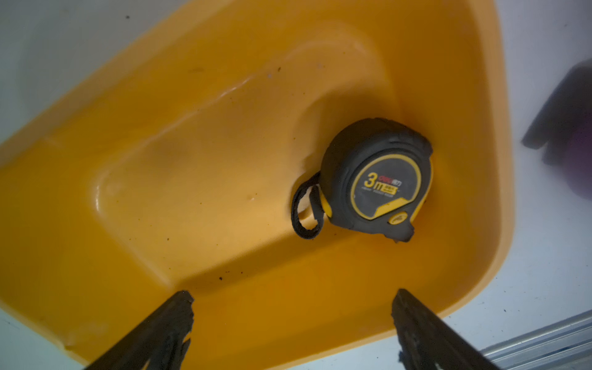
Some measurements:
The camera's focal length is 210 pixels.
Taken left-right from the claw, the storage box at x=224, y=95 is located 40 millimeters left.
In my own camera frame, to point at the storage box at x=224, y=95 I have to go up.
The gripper's remaining advance to be level with the storage box at x=224, y=95 is 68 millimeters.
